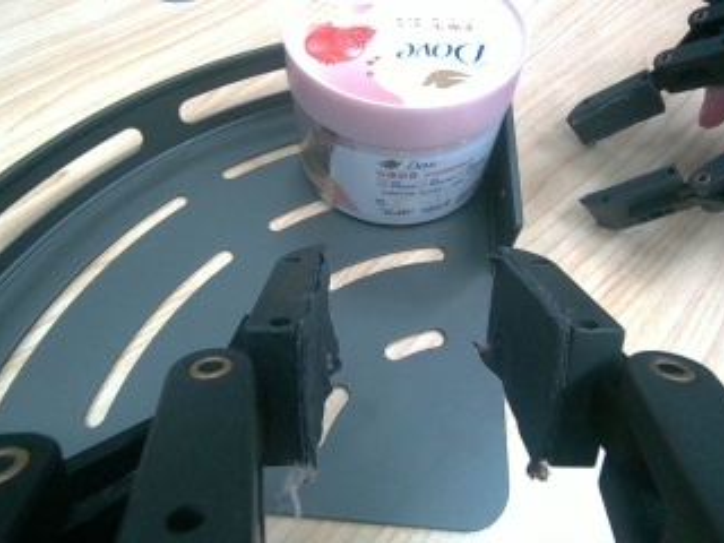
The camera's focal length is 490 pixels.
### In terms of distance from the camera, does the jar at column 401, row 91 exceed the tray floor at column 111, row 295? (yes/no)
No

### Give the depth of the surface at column 272, row 306 relative to the camera. Round it.
8 centimeters

### Estimate, in the real 3D scene, the distance from the tray floor at column 111, row 295 to the jar at column 401, row 91. Round it.
14 centimeters

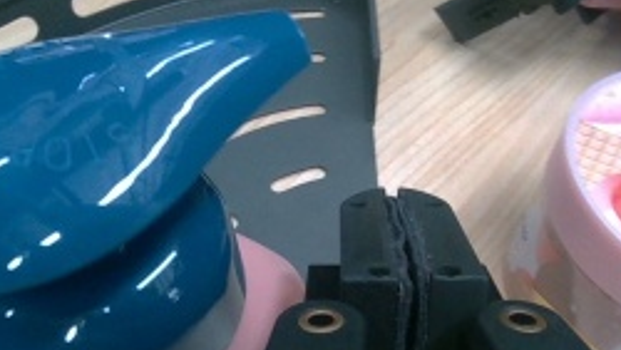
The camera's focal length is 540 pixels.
### In terms of distance from the camera, does the surface at column 460, row 346 exceed the surface at column 257, row 175? (yes/no)
No

### Give the depth of the surface at column 232, row 184 relative to the camera. Round it.
24 centimeters

### Estimate, in the real 3D scene, the distance from the surface at column 244, row 207 to the surface at column 257, row 175. Round it.
2 centimeters

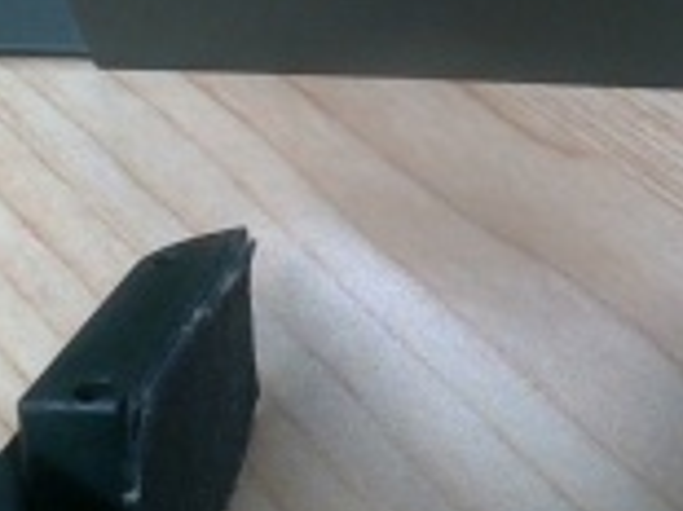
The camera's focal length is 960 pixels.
### In terms of distance from the camera, does the surface at column 535, row 81 exceed the surface at column 619, row 425? (yes/no)
Yes

### Give the depth of the surface at column 416, row 226 relative to the camera. Round it.
12 centimeters

### Estimate, in the real 3D scene, the distance from the surface at column 266, row 90 to the surface at column 72, row 411. Round it.
8 centimeters

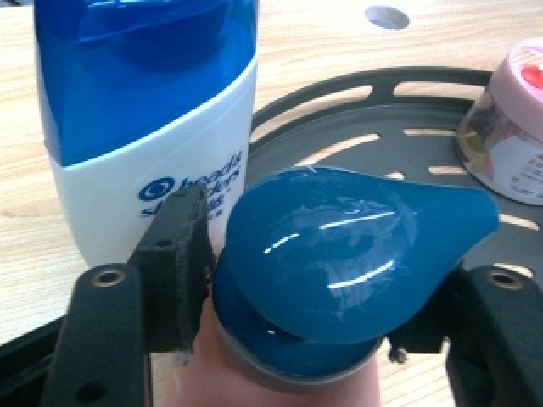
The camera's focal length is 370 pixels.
### Give the depth of the glossy blue teardrop-shaped cap at column 348, row 255 relative to the camera. Round it.
7 centimeters

### Estimate, in the real 3D scene, the distance from the white shampoo bottle at column 146, row 119 to the glossy blue teardrop-shaped cap at column 348, row 255. Round it.
5 centimeters

